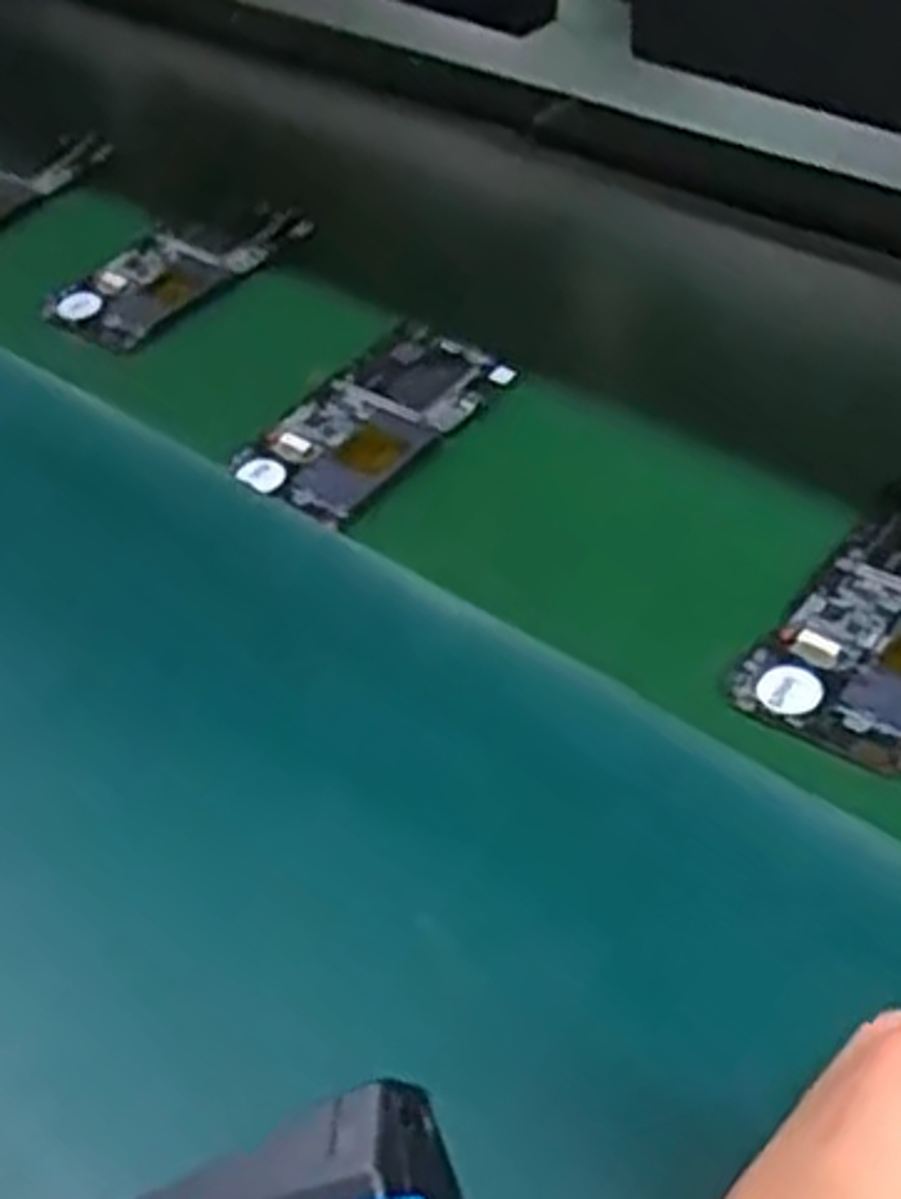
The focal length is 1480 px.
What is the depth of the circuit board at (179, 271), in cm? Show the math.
Opposite edges: (44, 315), (312, 223)
True size ≈ 13.5 cm
Apparent size = √((312 − 44)² + (315 − 223)²) = 283 px
Distance from the camera = focal length × true size ÷ apparent size = 1480 × 13.5 ÷ 283 = 70.6 cm
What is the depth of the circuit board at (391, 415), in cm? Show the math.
Opposite edges: (230, 472), (515, 372)
True size ≈ 12.3 cm
Apparent size = √((515 − 230)² + (472 − 372)²) = 302 px
Distance from the camera = focal length × true size ÷ apparent size = 1480 × 12.3 ÷ 302 = 60.3 cm
